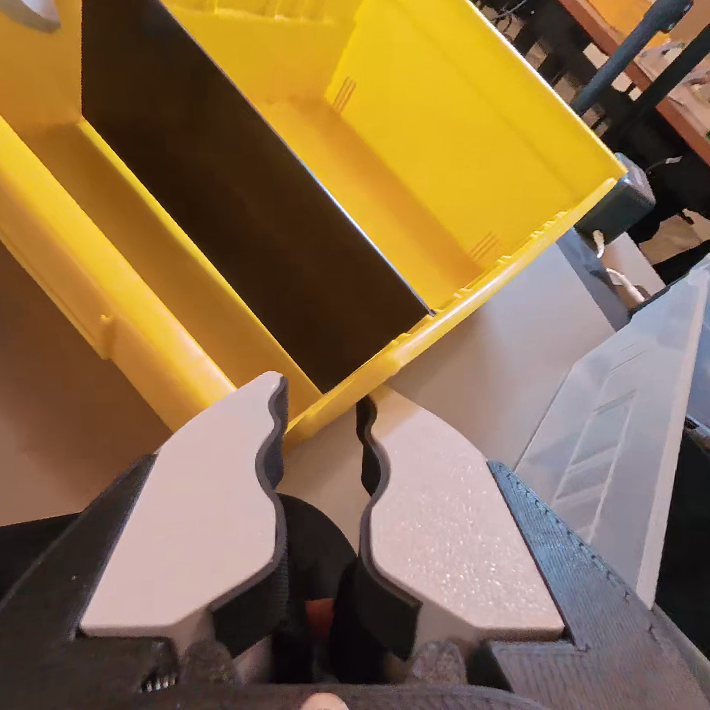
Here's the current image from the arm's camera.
Prompt: Depth-wise, which is further back, pixel <548, 342> or pixel <313, 666>?
Response: Pixel <548, 342>.

Prompt: camera to pixel <665, 394> distance pls
Response: Around 0.178 metres.

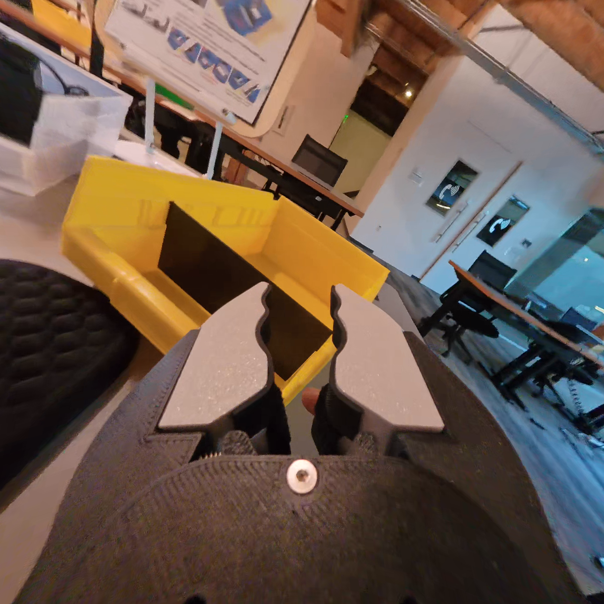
Prompt: Depth-wise, which is further back, pixel <345, 289> or the yellow bin seen at <137, 196>?
Response: The yellow bin seen at <137, 196>.

Prompt: camera to the black textured mat seen at <49, 327> distance pls
Response: Around 0.154 metres.

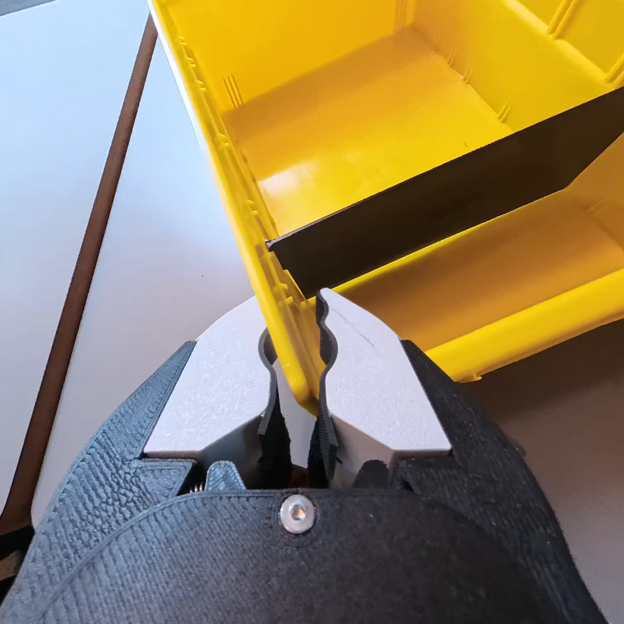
Prompt: Depth-wise, which is further back, the flat black divider seen at <461, 206> or the big yellow plastic bin seen at <367, 123>?
Response: The big yellow plastic bin.

Prompt: camera to pixel <43, 541> distance pls
Response: Around 0.047 metres.

